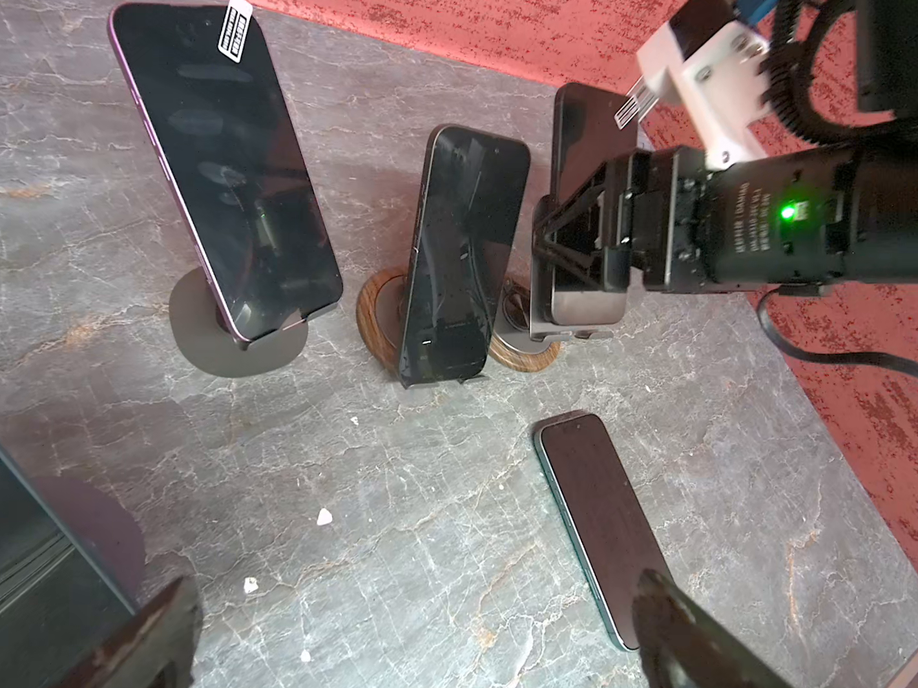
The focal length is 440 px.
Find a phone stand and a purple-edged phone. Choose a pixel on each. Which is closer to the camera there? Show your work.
Phone stand: at (530, 360), depth: about 36.6 cm
Purple-edged phone: at (225, 165), depth: about 21.3 cm
Depths: 21.3 < 36.6
Closer to the camera: purple-edged phone
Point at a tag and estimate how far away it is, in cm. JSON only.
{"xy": [235, 27], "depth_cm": 21.3}
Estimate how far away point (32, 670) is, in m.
0.146
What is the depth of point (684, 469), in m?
0.388
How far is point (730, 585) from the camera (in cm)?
35.1
